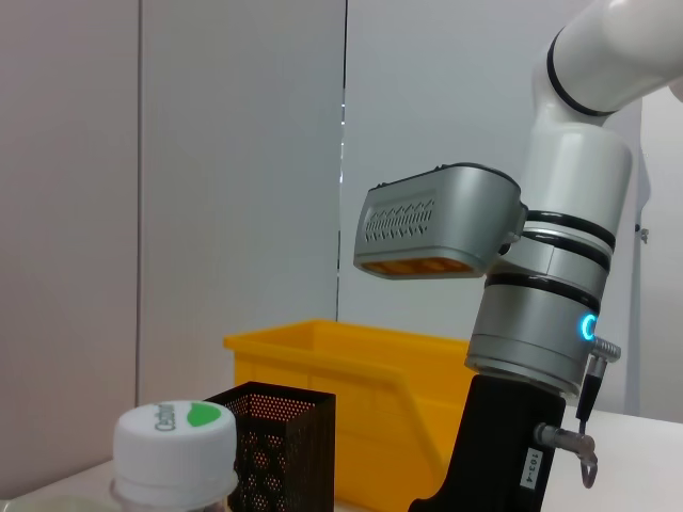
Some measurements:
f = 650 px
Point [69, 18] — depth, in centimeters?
I'd estimate 55.0 cm.

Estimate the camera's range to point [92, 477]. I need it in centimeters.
56.9 cm or so.

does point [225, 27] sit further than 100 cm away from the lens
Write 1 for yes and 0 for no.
0

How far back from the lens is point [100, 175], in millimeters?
The depth is 585 mm.

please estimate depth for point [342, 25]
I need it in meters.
0.955 m from the camera.

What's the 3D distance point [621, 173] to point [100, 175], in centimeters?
About 43.3 cm, straight-line.

